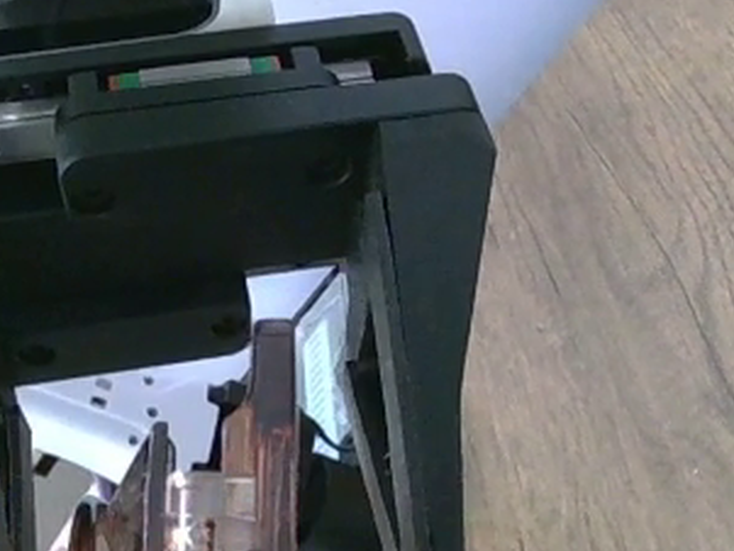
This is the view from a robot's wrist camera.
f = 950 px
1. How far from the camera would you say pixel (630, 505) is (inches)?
Its depth is about 17.5 inches.
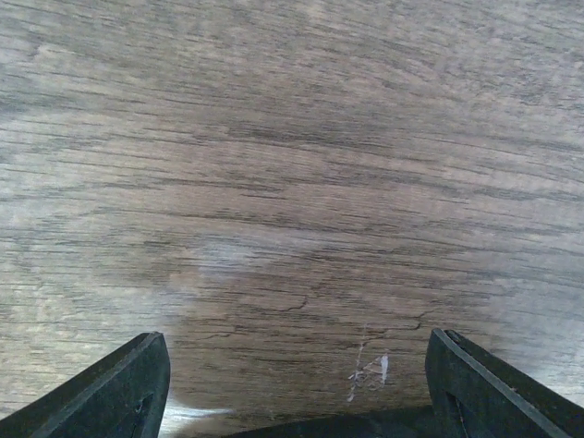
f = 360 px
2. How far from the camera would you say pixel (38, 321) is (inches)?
Its depth is about 4.6 inches.
